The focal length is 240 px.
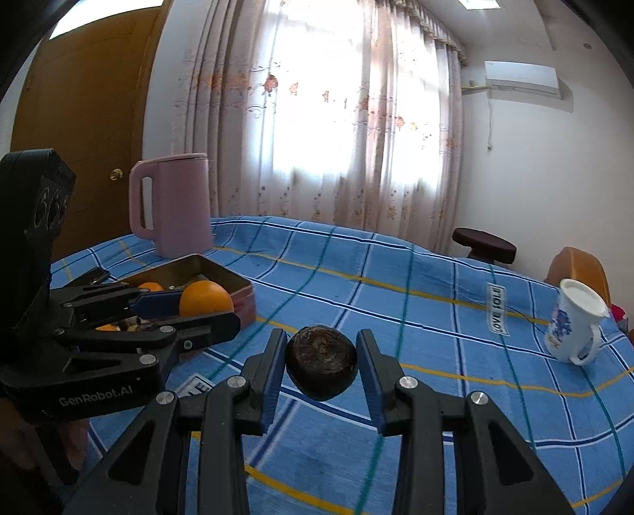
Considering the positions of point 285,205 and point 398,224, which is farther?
point 398,224

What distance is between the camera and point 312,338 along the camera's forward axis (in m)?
0.12

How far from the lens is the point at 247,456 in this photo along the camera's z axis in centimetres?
13.1

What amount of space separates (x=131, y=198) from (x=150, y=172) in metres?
0.06

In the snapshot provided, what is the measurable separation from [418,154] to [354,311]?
185.4 centimetres

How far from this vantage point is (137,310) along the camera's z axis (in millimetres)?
127

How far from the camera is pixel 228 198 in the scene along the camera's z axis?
1.05 metres

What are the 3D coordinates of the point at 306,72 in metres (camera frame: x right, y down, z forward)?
(-0.071, -1.065, 0.965)

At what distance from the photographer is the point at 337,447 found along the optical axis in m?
0.15

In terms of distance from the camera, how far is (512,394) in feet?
0.56

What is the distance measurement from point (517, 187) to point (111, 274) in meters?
2.74

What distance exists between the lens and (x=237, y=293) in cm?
25.1

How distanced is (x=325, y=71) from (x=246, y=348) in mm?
1428

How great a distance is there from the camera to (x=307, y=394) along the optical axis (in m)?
0.11

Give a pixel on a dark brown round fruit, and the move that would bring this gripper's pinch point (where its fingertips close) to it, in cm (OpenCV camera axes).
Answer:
(321,363), offset (0.0, 0.6, -1.9)

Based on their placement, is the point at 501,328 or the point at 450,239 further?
the point at 450,239

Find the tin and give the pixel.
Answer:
(242, 287)

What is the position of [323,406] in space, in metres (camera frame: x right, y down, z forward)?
(0.003, 0.111, 0.181)

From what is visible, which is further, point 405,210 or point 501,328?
point 405,210
